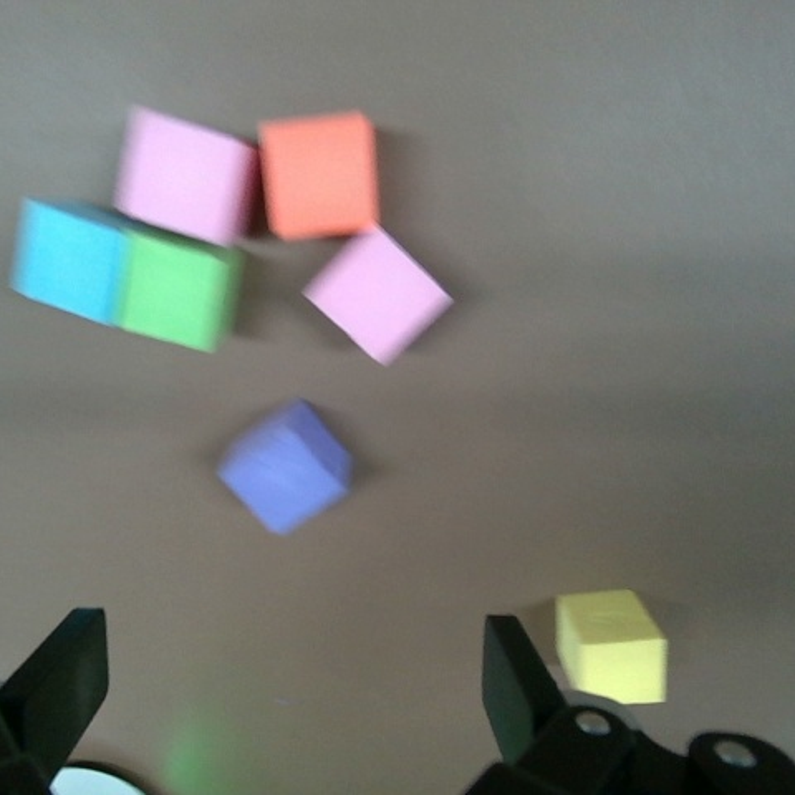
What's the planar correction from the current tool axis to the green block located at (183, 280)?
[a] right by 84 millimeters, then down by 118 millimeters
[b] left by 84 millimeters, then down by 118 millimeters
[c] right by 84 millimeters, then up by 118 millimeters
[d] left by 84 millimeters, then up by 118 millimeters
d
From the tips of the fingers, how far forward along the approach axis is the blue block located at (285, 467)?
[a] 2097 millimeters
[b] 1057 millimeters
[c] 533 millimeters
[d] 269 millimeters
d
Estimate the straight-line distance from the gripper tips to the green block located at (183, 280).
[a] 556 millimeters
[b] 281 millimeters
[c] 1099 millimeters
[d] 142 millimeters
b
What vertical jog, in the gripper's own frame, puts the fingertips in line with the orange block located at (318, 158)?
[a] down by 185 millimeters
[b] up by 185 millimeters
b
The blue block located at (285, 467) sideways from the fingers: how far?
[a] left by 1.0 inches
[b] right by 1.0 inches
a
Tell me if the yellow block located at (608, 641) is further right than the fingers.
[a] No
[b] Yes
b
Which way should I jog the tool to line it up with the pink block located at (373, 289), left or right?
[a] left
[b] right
b
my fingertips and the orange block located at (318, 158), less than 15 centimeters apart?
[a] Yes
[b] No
b
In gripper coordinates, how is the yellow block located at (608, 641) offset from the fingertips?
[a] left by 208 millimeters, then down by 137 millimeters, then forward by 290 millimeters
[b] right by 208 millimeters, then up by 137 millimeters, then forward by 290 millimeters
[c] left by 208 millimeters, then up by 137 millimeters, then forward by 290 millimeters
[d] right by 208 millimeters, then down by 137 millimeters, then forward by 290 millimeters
d
